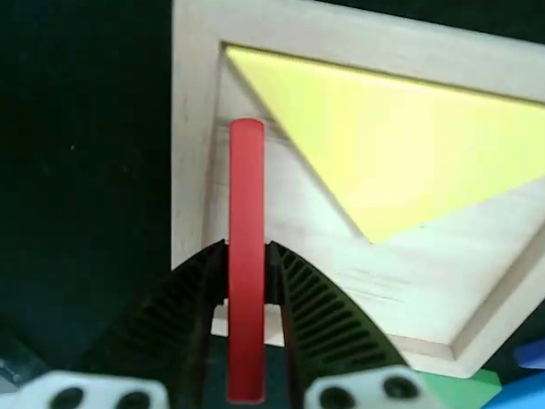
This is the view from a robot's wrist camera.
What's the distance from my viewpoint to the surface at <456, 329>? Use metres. 0.16m.
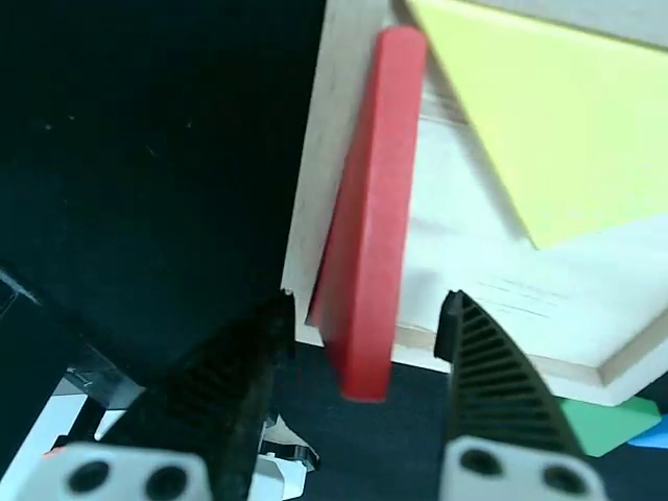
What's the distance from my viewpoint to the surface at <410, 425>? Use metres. 0.21m.
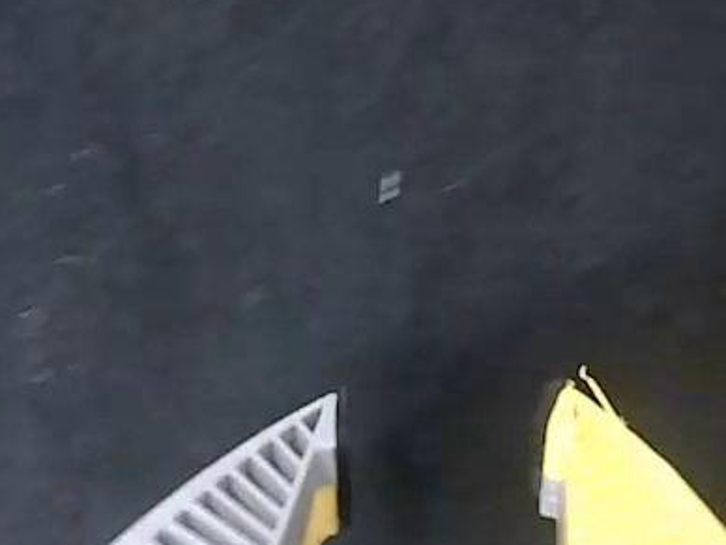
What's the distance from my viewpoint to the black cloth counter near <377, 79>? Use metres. 0.13m.
